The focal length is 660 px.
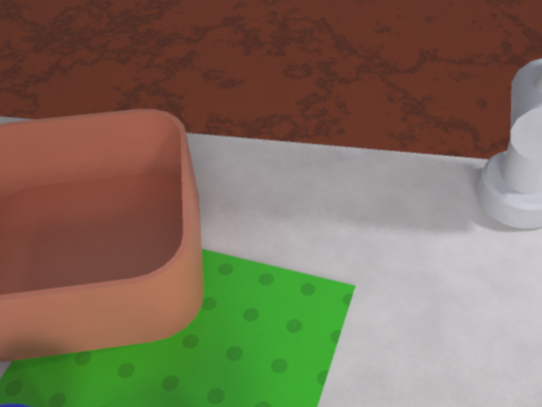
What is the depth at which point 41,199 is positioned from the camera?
0.690 m

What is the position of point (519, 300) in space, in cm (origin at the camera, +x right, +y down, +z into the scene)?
(22.4, 8.8, 57.7)

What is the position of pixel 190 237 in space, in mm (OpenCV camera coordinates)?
(-66, 28, 544)

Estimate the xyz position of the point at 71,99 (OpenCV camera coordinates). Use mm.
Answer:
(-580, -302, 1962)

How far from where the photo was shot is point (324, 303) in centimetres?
58.6

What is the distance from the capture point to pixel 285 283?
1.981 feet

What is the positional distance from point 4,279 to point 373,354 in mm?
345

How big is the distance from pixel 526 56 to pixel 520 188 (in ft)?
5.104

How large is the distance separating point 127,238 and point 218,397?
0.195 m

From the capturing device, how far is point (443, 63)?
199.6cm

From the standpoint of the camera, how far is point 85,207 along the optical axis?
0.679m

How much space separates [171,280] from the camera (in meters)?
0.527

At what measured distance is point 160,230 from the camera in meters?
0.652

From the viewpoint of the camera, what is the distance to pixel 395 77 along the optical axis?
195.9cm

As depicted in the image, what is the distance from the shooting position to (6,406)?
1.546ft
